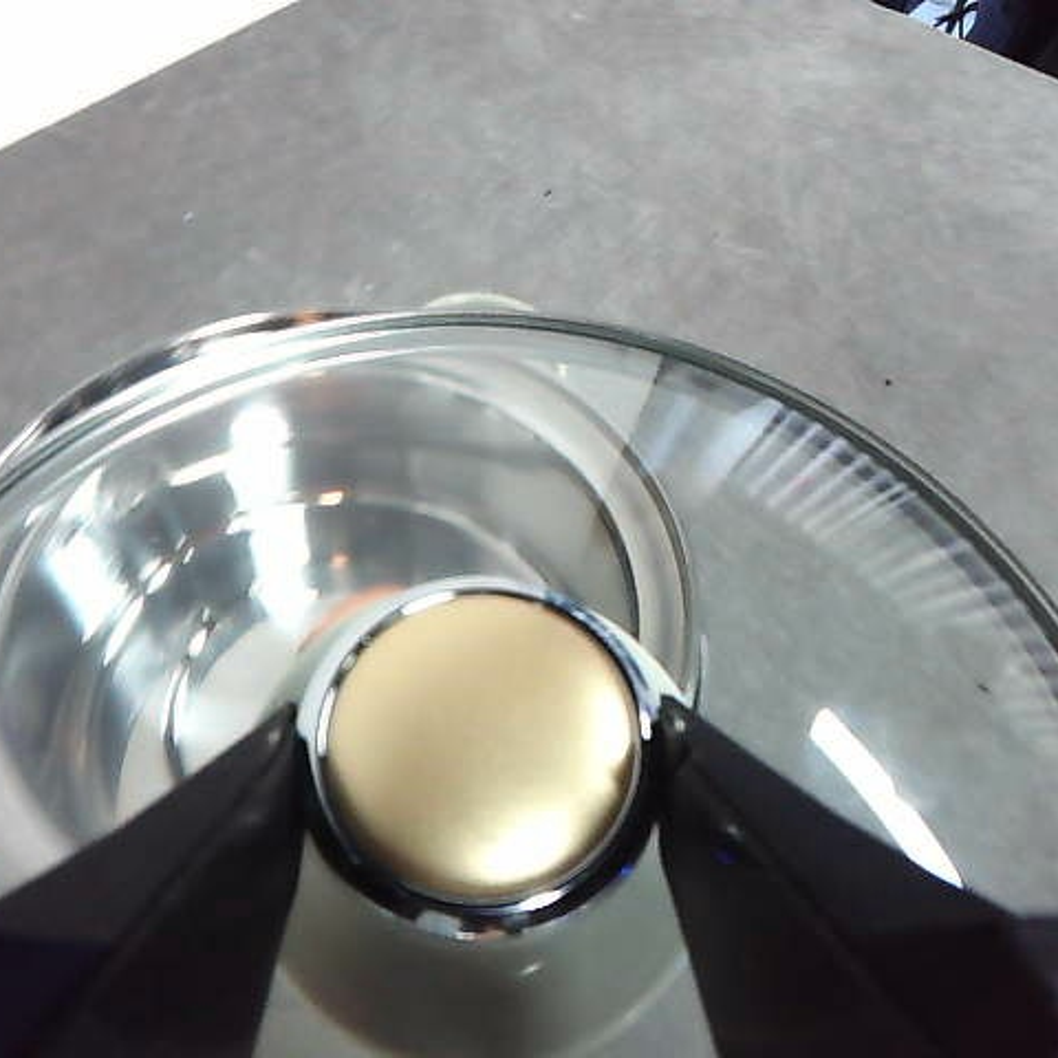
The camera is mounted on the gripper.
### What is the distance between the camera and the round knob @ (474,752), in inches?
4.4

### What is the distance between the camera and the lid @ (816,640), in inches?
18.4

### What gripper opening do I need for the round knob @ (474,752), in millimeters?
42

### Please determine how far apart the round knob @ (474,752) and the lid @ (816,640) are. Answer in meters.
0.390

